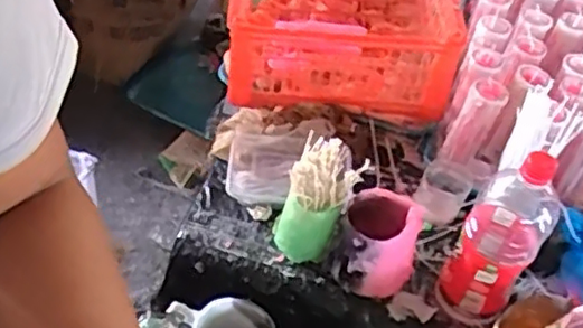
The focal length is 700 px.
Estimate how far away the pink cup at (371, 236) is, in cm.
83.0
